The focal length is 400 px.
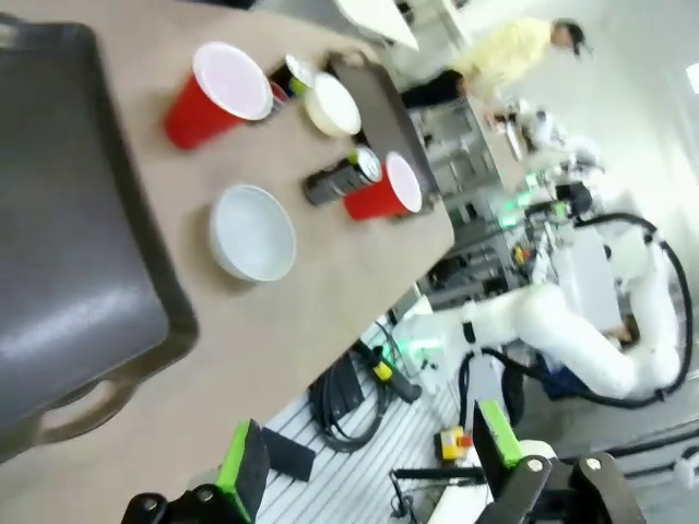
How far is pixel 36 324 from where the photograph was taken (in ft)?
0.862

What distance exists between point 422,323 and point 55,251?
34.72 inches

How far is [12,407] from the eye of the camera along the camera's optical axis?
22.5 cm

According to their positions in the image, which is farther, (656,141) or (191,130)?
(656,141)

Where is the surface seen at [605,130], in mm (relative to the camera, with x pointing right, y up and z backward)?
(3136, 1664, -3764)

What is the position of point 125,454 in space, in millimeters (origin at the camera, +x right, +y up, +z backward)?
(-198, -168, -297)

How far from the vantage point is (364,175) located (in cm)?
51.5

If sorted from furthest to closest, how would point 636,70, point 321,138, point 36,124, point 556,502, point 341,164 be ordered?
point 636,70 → point 321,138 → point 341,164 → point 36,124 → point 556,502

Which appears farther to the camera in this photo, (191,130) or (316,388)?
(316,388)

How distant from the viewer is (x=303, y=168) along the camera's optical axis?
61.1cm

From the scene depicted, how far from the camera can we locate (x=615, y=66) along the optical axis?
3391 millimetres

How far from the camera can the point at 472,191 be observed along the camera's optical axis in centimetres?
268.9

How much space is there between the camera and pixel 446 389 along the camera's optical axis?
3.830 feet

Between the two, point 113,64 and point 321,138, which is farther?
point 321,138

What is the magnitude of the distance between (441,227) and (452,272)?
6.932ft

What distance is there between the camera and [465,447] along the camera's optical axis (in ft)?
3.372

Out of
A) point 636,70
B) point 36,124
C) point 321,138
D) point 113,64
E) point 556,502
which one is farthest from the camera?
point 636,70

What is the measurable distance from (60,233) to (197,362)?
193 mm

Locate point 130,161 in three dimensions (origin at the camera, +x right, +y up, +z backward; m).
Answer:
(-0.211, 0.110, -0.348)

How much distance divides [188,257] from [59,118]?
212 mm

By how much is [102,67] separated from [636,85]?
514.5 cm

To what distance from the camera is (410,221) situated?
880 millimetres

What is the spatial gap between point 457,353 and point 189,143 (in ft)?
2.630
